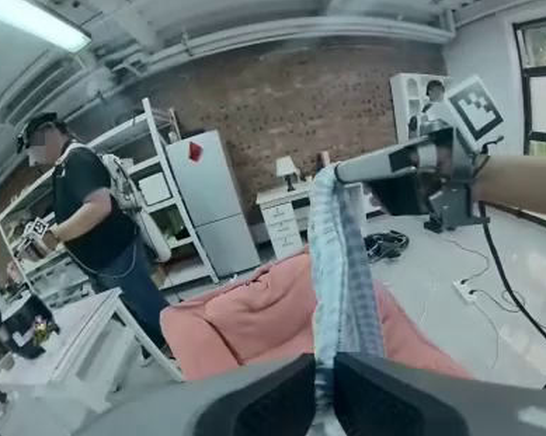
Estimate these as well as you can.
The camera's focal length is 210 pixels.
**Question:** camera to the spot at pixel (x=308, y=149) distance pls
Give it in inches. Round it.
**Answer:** 107 in.

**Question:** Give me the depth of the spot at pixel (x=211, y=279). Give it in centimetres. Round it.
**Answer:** 247 cm.

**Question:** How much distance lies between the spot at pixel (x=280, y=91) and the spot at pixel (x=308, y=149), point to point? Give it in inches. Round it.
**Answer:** 32 in.

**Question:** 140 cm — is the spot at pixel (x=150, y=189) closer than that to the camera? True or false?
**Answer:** False.

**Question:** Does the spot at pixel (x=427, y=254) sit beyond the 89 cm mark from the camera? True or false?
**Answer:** True.

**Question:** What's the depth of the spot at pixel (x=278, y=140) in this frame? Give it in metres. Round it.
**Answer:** 2.67 m.

